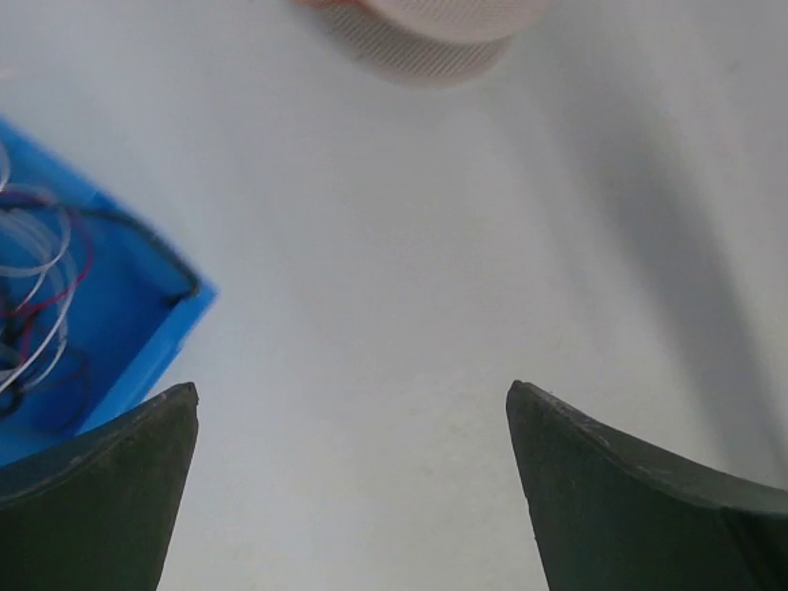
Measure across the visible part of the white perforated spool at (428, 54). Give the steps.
Real size ≈ 14.1 cm
Edge pixels: (330, 32), (487, 68)
Size in the image = √((487 - 330)² + (68 - 32)²) = 161 px
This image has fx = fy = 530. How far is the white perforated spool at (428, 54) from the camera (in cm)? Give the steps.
Distance = focal length × real size / size in the image = 530 × 14.1 / 161 = 46.4 cm
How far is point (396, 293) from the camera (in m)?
0.416
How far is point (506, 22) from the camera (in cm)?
44.2
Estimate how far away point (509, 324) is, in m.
0.436
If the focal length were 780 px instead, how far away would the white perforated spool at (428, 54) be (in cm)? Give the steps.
Distance = focal length × real size / size in the image = 780 × 14.1 / 161 = 68.3 cm
